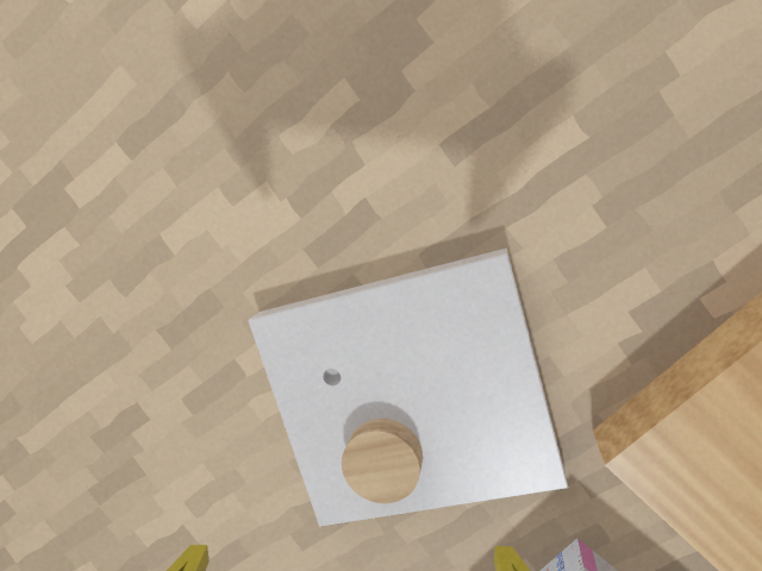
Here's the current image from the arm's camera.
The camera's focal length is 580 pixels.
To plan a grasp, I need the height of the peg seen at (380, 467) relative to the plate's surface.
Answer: 0.4 inches
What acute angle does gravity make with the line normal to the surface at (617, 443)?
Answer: 90 deg
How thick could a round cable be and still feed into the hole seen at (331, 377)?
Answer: 0.3 inches
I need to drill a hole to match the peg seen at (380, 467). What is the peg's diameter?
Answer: 1.2 inches
